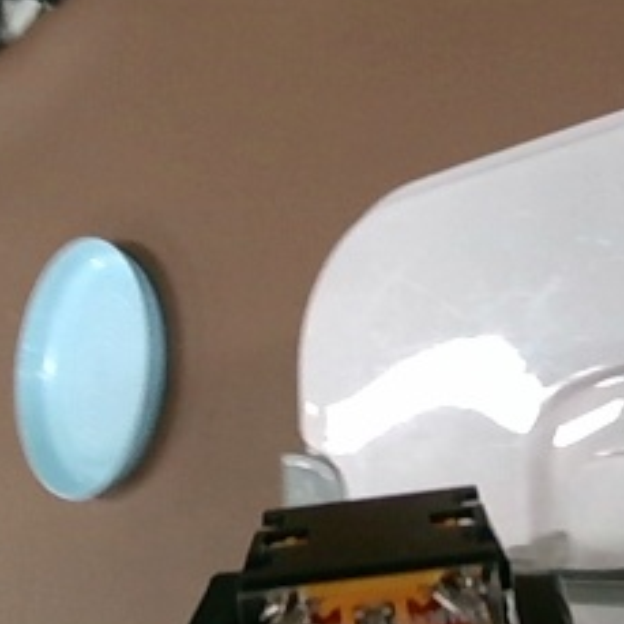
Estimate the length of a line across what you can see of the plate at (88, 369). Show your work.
Physical span ≈ 18.1 cm
Edges: (80, 500), (102, 240)
Span in pixels = √((102 - 80)² + (500 - 240)²) = 261 px
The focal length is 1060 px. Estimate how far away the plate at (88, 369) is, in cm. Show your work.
Distance from the camera = focal length · physical span / span in pixels = 1060 · 18.1 / 261 = 73.5 cm
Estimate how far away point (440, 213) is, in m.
0.341
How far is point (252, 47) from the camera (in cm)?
68.2
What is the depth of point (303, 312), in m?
0.615
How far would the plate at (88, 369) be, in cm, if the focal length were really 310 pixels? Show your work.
Distance from the camera = focal length · physical span / span in pixels = 310 · 18.1 / 261 = 21.5 cm
